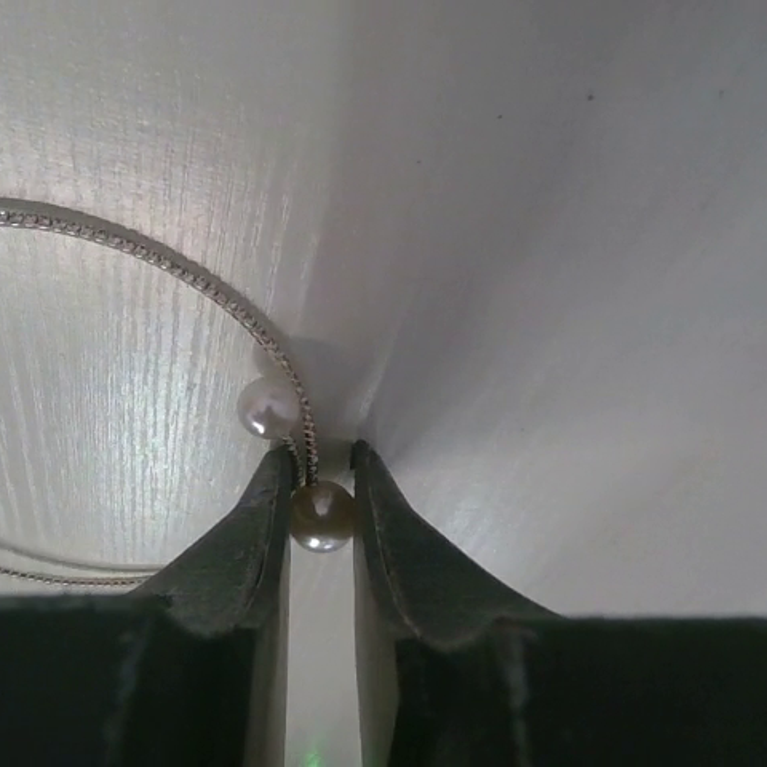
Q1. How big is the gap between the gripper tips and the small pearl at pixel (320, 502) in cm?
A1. 0.9 centimetres

